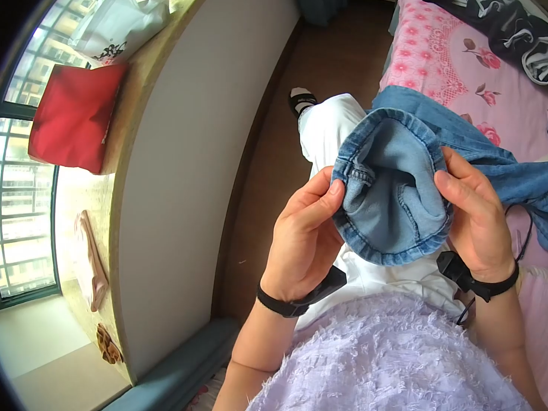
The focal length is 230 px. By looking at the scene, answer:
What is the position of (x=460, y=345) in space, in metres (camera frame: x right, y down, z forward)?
(0.196, 0.155, 0.154)

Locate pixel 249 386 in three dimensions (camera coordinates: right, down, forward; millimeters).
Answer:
(-49, 243, 244)

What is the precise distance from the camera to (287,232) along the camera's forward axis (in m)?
0.212

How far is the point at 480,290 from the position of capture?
0.162 m

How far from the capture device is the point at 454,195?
14.7 centimetres

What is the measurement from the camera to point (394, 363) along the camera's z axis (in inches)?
6.90

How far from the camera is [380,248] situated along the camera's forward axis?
231 mm

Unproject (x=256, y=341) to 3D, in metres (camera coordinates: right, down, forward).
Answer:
(-0.032, 0.184, 0.277)

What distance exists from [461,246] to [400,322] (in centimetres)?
12.4

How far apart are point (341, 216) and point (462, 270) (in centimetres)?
16.8

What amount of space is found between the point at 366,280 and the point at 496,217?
262 millimetres

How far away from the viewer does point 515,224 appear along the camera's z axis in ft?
1.016

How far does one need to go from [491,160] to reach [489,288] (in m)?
0.334

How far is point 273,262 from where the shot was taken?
0.222m

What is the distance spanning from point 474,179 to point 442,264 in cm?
13.0

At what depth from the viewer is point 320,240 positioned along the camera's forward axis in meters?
0.239

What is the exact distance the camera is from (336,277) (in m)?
0.268

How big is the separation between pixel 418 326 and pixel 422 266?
11.0 cm
